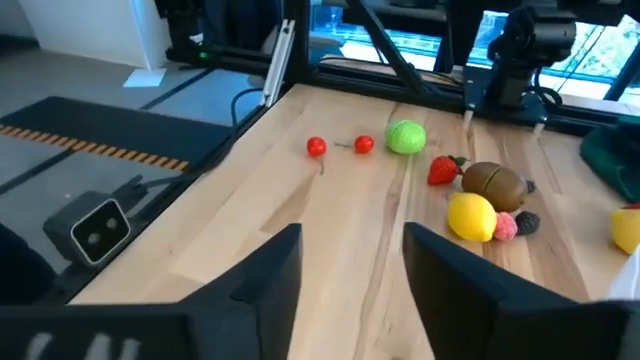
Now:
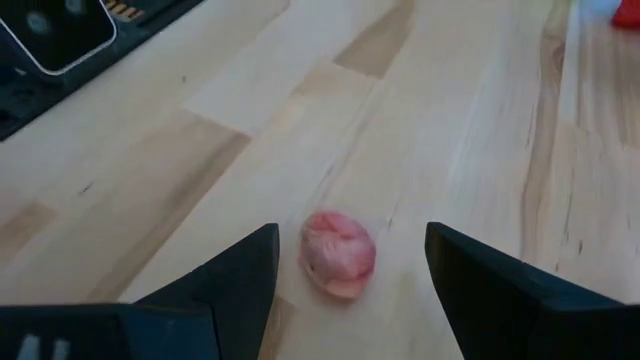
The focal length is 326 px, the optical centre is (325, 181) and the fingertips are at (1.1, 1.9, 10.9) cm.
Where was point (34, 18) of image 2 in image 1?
[92, 236]
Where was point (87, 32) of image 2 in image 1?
[115, 235]
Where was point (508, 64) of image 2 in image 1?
[364, 218]
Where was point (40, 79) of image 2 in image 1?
[85, 265]
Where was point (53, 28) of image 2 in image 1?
[100, 238]
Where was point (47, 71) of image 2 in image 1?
[92, 262]
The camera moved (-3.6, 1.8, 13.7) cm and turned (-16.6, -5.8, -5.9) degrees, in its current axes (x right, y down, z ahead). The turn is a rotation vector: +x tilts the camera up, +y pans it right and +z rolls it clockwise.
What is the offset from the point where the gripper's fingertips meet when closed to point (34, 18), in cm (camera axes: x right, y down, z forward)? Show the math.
In image 1: (92, 236)
Lens distortion: small
With the camera's turn undone = (92, 236) rotated by (16.6, 5.8, 5.9) degrees = (139, 119)
Shift in x = 139 - 34 = 105 px
Pixels from centre = 139 - 325 = -186 px
Depth = (focal length * move right - pixels from centre * move ahead) / shift = (326 * (-3.6) - (-186) * 13.7) / 105 = (-1173.6 - (-2548.2)) / 105 = 1374.6 / 105 = 13.1 cm
Right of the camera = (x - centre x) * depth / focal length = (34 - 325) * 13.1 / 326 = -11.7 cm
Down from the camera = (y - centre y) * depth / focal length = (18 - 181) * 13.1 / 326 = -6.5 cm
Offset = (right, down, depth) - fingertips = (-11.7, -6.5, 13.1) - (1.1, 1.9, 10.9) = (-12.8, -8.4, 2.2) cm
Between the fingers? no
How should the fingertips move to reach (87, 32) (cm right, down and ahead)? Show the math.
In image 1: (115, 235)
Lens distortion: small
With the camera's turn undone = (115, 235) rotated by (16.6, 5.8, 5.9) degrees = (159, 120)
Shift in y = 120 - 32 = 88 px
Pixels from centre = 120 - 181 = -61 px
Depth = (focal length * move down - pixels from centre * move ahead) / shift = (326 * 1.8 - (-61) * 13.7) / 88 = (586.8 - (-835.7)) / 88 = 1422.5 / 88 = 16.2 cm
Right of the camera: about -12.0 cm
Down from the camera: about -7.5 cm
Offset = (right, down, depth) - fingertips = (-12.0, -7.5, 16.2) - (1.1, 1.9, 10.9) = (-13.1, -9.4, 5.3) cm
Between the fingers? no
